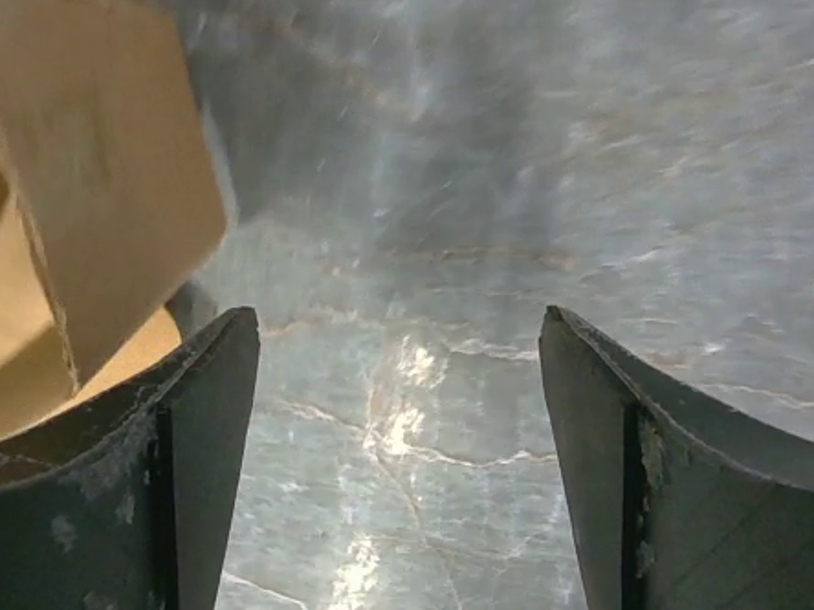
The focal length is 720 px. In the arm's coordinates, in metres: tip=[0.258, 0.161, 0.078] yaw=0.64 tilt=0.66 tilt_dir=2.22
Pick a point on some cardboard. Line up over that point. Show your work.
Cardboard: at (21, 193)
Going straight down, the gripper lands at: (399, 249)
Offset right in the picture: about -0.056 m
Offset up in the picture: about 0.035 m
Picture right, in the arm's axes = (cos(yaw), sin(yaw)) = (cos(0.64), sin(0.64)) = (0.802, 0.597)
Picture up, in the arm's axes = (-sin(yaw), cos(yaw)) = (-0.597, 0.802)
Move = offset right * picture right + offset up * picture up = -0.056 * (0.802, 0.597) + 0.035 * (-0.597, 0.802) = (-0.066, -0.005) m
Goal = tip + move = (0.258, 0.161) + (-0.066, -0.005) = (0.192, 0.156) m
Distance to move = sqrt((-0.066)^2 + (-0.005)^2) = 0.066 m
Lined up to begin with (within 0.02 m)? 0.066 >= 0.02, so no
